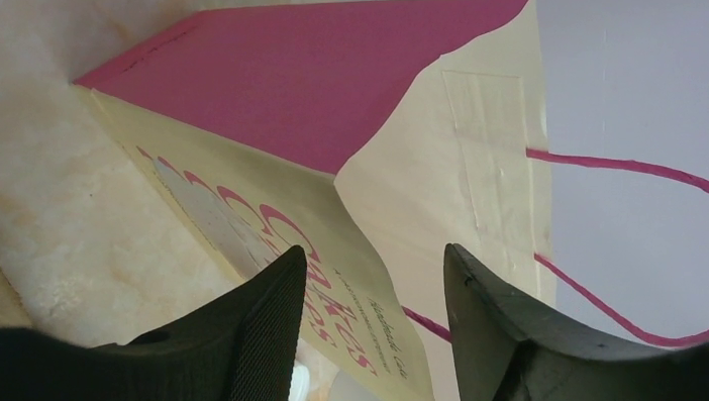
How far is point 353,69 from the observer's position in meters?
0.164

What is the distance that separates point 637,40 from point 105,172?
407 millimetres

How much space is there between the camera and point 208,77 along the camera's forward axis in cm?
21.3

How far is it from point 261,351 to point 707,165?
1.320 ft

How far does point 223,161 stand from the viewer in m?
0.176

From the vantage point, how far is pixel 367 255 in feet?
0.463

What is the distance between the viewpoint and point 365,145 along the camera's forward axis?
12.4 centimetres

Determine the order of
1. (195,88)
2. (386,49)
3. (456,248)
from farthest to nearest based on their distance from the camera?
(195,88), (386,49), (456,248)

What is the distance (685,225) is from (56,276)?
52.7cm

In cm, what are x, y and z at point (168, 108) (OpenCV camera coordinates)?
(-8.3, -4.1, 19.9)

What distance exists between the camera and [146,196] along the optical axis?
1.151 feet

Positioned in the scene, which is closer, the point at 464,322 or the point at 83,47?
the point at 464,322

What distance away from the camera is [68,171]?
1.011 ft

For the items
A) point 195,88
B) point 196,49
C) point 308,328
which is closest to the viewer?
point 195,88

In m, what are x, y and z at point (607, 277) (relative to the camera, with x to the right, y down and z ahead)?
(0.297, 0.090, 0.497)

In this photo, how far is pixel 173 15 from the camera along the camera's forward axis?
0.330 m

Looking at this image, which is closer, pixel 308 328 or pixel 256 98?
pixel 256 98

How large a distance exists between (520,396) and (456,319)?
0.053 m

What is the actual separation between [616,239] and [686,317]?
0.401 feet

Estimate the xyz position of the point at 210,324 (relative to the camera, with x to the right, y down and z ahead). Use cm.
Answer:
(-2.6, 2.3, 8.1)

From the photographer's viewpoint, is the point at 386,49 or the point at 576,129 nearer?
the point at 386,49

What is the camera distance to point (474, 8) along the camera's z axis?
6.74 inches

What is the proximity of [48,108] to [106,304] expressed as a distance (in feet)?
0.500
